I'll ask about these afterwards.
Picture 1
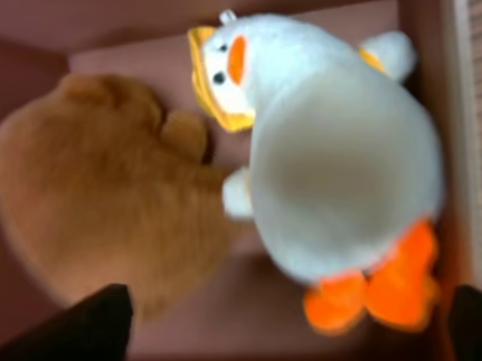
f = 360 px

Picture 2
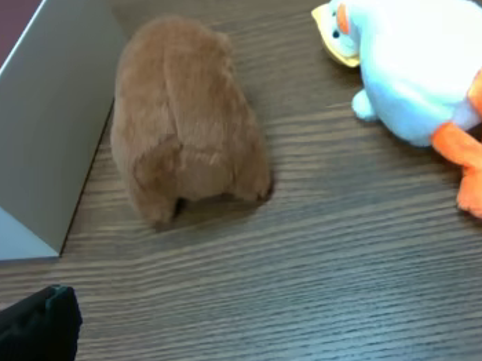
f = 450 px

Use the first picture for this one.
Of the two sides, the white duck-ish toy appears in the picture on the right.
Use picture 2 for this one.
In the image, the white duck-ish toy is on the right.
